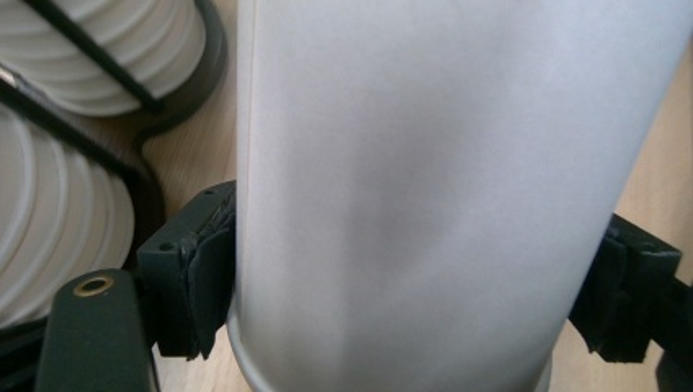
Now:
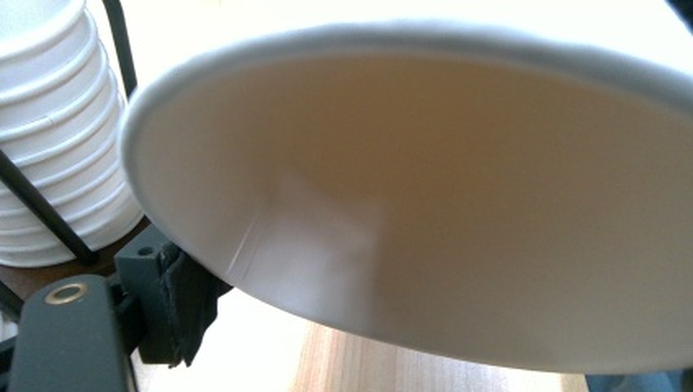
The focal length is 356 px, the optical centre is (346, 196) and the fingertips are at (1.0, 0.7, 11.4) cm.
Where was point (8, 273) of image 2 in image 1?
[79, 120]
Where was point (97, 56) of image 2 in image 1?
out of view
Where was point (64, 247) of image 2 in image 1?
[129, 94]
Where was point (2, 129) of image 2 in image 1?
out of view
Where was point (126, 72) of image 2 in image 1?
out of view
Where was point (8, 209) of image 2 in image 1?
[63, 52]
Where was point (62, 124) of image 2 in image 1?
out of view
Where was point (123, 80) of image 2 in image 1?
out of view
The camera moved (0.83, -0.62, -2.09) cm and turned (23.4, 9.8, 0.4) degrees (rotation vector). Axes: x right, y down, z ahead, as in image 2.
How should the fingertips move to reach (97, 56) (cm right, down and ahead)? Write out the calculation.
In image 1: out of view, so can't triangulate
Depth: about 14.5 cm
Right of the camera: about -10.3 cm
Down from the camera: about -5.8 cm
From the fingertips = (right, down, depth) - fingertips = (-10.3, -5.8, 14.5) - (1.0, 0.7, 11.4) = (-11.3, -6.5, 3.1) cm
Would the fingertips close on that exact spot? no
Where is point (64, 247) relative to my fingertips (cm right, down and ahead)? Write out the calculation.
In image 1: (129, 94)
Lens distortion: small
Without the rotation = (129, 94) rotated by (-23.4, -9.8, -0.4) degrees = (44, 241)
Parallax in x = 44 - 64 = -20 px
Pixels from centre = 44 - 346 = -302 px
Depth = (focal length * move right - pixels from centre * move ahead) / parallax = (356 * 0.83 - (-302) * (-2.09)) / (-20) = (295.48 - 631.18) / (-20) = -335.7 / (-20) = 16.8 cm
Right of the camera: about -13.5 cm
Down from the camera: about 2.4 cm
From the fingertips = (right, down, depth) - fingertips = (-13.5, 2.4, 16.8) - (1.0, 0.7, 11.4) = (-14.5, 1.7, 5.4) cm
Would the fingertips close on that exact spot? no
